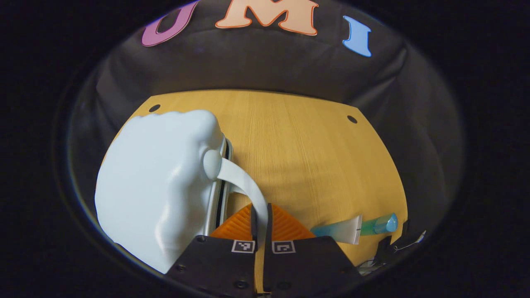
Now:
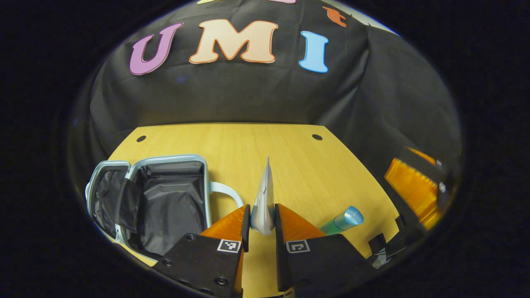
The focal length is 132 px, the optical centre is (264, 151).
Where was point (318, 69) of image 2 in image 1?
[362, 52]
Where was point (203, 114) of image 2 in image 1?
[228, 81]
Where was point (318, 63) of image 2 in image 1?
[361, 47]
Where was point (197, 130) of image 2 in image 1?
[221, 98]
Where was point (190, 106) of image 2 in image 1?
[214, 71]
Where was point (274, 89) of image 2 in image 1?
[313, 62]
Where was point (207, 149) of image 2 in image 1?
[232, 120]
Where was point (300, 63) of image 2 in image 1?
[344, 42]
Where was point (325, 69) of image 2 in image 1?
[368, 54]
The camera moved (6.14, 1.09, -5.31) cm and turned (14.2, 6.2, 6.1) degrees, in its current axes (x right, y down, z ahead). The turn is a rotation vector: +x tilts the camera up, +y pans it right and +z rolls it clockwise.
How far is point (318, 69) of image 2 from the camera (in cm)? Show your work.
Match in image 1: (362, 52)
Lens distortion: too large to triangulate
Estimated depth: about 48.2 cm
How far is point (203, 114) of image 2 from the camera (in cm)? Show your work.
Match in image 1: (228, 81)
Lens distortion: too large to triangulate
Estimated depth: about 53.9 cm
